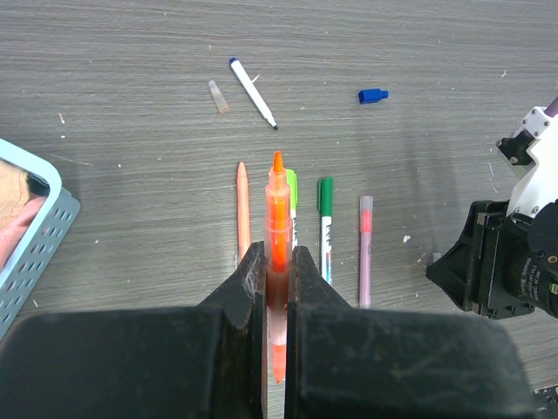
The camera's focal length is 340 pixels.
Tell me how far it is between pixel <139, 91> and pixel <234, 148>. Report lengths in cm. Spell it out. Eleven centimetres.
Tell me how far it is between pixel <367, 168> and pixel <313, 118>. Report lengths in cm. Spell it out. Eight centimetres.
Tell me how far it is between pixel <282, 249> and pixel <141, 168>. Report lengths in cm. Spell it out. Twenty-five centimetres.
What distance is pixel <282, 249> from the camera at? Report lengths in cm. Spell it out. Eleven centimetres.
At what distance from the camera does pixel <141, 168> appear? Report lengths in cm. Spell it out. Thirty-two centimetres.
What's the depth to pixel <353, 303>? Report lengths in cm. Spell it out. Thirty-six centimetres.
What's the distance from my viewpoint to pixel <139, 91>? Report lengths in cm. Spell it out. Thirty-three centimetres.
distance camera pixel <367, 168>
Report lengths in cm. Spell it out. Thirty-eight centimetres.
